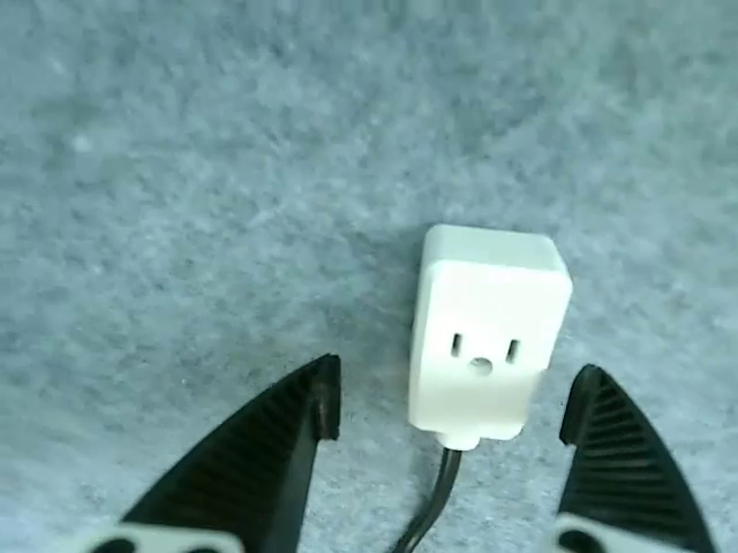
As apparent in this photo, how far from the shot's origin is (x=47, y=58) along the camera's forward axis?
0.369ft

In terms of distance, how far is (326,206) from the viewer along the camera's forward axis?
0.125 m

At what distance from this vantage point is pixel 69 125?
12.0 centimetres

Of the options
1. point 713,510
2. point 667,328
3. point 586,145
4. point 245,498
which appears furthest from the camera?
point 713,510

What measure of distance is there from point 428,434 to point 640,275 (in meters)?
0.076

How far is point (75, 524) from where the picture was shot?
0.635 ft

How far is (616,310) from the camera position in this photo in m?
0.132

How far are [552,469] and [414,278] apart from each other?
0.256ft

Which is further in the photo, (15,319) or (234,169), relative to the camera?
(15,319)

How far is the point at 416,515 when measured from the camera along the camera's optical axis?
17.6cm

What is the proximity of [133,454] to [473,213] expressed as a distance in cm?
13.6

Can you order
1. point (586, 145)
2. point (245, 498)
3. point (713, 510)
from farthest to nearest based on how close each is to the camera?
point (713, 510) > point (586, 145) > point (245, 498)

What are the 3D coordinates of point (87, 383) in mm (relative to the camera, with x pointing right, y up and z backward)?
(-90, -32, -158)

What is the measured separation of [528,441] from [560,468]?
0.015m

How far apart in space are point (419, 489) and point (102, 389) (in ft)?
0.340

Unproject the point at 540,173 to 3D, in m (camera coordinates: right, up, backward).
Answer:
(0.035, 0.023, -0.117)

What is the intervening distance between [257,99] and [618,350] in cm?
10.9

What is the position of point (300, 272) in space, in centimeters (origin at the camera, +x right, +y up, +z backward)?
(-2.2, 0.1, -13.4)

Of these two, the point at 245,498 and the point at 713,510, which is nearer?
the point at 245,498

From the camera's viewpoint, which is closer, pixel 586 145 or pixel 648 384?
pixel 586 145

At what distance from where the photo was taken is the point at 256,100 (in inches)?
4.47

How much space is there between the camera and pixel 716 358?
136mm

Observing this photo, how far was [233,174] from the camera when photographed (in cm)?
12.2
